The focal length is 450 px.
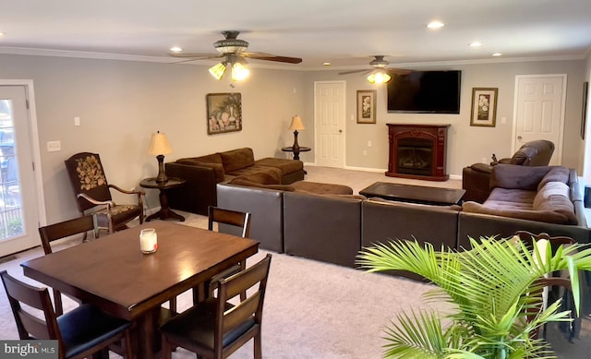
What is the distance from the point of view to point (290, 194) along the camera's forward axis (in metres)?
4.66

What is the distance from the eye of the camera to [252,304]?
8.05ft

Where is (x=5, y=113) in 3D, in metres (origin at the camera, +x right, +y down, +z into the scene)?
(-3.16, -0.71, 4.91)

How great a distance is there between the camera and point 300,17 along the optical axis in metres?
3.23

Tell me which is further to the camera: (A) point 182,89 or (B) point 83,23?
(A) point 182,89

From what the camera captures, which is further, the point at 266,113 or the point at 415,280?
the point at 266,113

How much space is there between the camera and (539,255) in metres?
1.44

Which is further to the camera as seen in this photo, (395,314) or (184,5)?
(395,314)

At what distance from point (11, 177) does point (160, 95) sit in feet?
7.82

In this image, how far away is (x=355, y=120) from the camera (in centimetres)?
982

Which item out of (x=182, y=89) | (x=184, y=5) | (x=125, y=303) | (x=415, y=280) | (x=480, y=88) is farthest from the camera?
(x=480, y=88)

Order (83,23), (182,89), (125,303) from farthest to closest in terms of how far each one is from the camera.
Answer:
(182,89) → (83,23) → (125,303)

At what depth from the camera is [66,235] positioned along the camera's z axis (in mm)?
3203

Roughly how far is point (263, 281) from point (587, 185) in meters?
4.46

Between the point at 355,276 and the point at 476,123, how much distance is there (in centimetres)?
546

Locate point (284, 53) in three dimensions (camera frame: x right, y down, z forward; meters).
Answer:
(-0.15, -1.72, 6.19)

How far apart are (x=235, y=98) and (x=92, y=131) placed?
293 cm

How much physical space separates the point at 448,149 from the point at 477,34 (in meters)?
4.60

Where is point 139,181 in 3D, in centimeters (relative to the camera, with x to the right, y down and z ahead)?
(-224, 3, 649)

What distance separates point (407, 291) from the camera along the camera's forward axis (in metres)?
4.01

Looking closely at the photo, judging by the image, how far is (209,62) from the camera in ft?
24.5

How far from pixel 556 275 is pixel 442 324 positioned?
2.82 feet

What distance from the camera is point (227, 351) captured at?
240cm
